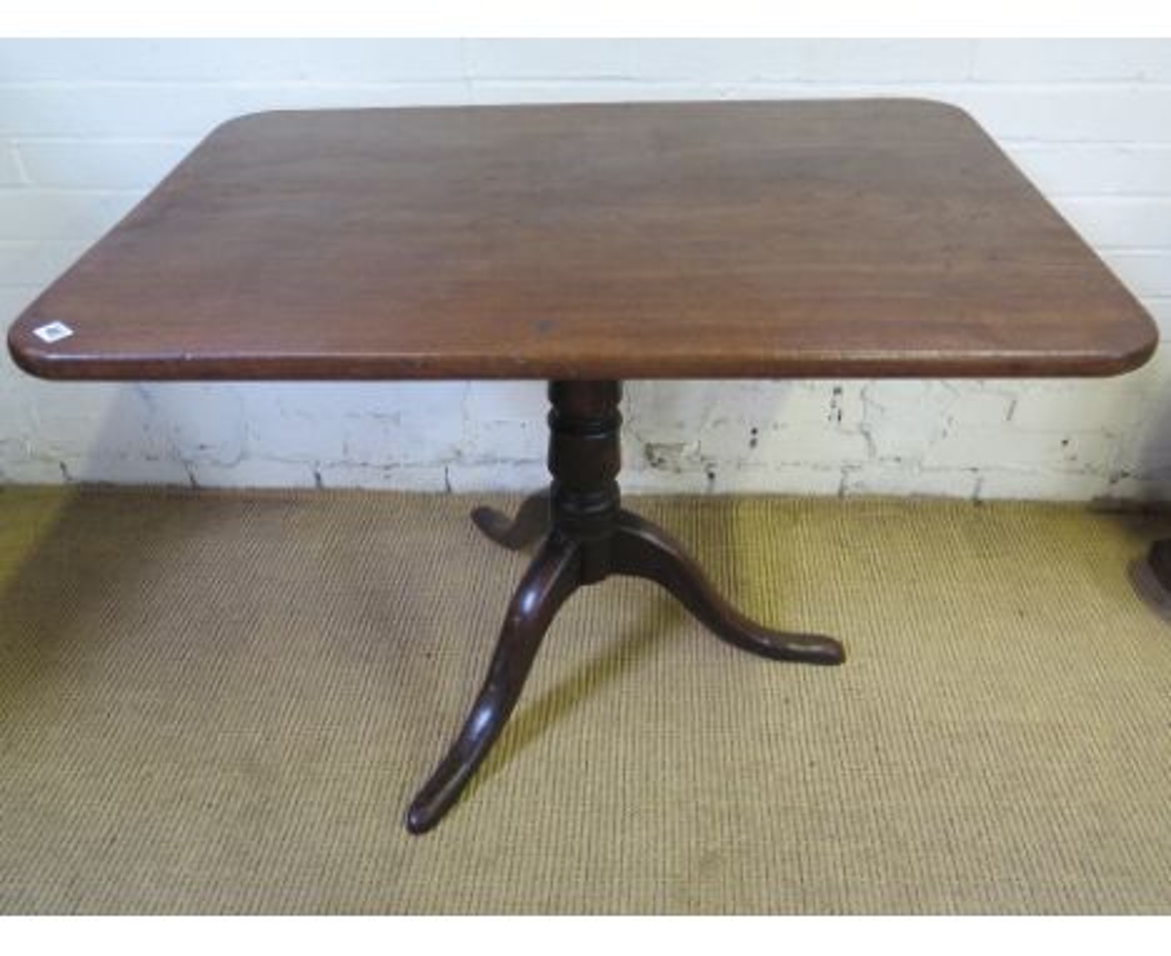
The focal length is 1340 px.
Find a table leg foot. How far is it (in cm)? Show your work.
Location: (501, 676)
Endpoints: (424, 832), (571, 541)
Size in the image = √((571 − 424)² + (832 − 541)²) = 326 px
Physical size ≈ 40.0 cm
Distance = focal length × physical size / size in the image = 1340 × 40.0 / 326 = 164.4 cm
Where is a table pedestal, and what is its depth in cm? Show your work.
Location: (574, 566)
Endpoints: (419, 832), (619, 386)
Size in the image = √((619 − 419)² + (832 − 386)²) = 489 px
Physical size ≈ 60.0 cm
Distance = focal length × physical size / size in the image = 1340 × 60.0 / 489 = 164.4 cm
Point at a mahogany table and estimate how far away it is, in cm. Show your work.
Location: (589, 291)
Endpoints: (18, 321), (1109, 281)
Size in the image = √((1109 − 18)² + (321 − 281)²) = 1092 px
Physical size ≈ 105.4 cm
Distance = focal length × physical size / size in the image = 1340 × 105.4 / 1092 = 129.3 cm
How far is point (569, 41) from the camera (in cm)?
169.2
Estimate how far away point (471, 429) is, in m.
2.056
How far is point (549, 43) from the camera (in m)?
1.694
